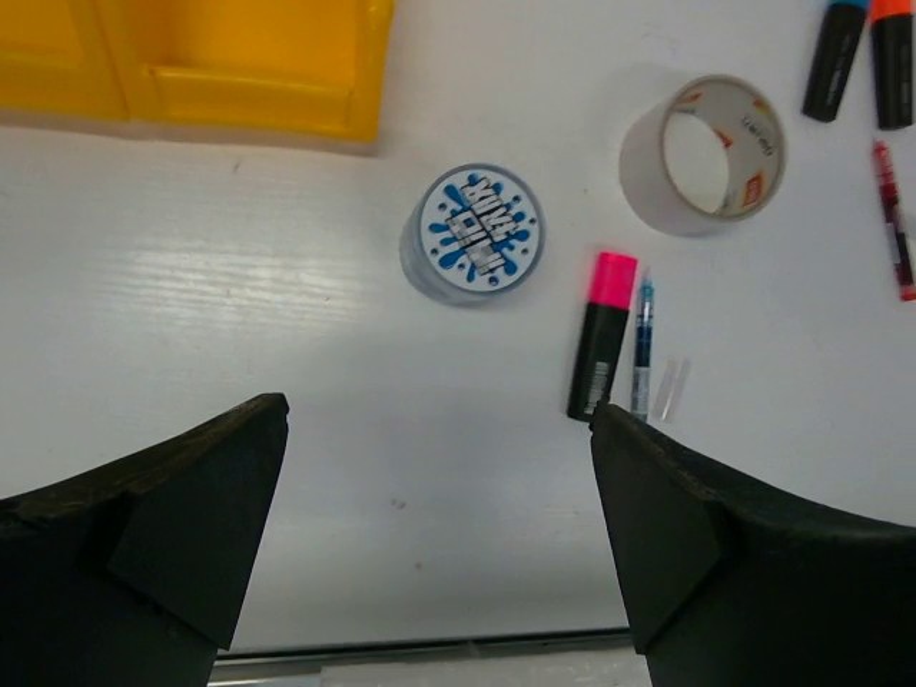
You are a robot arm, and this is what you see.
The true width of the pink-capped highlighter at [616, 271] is 2.4 centimetres.
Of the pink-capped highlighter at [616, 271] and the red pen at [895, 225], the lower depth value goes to the pink-capped highlighter.
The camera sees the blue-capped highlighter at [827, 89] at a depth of 37.1 centimetres.
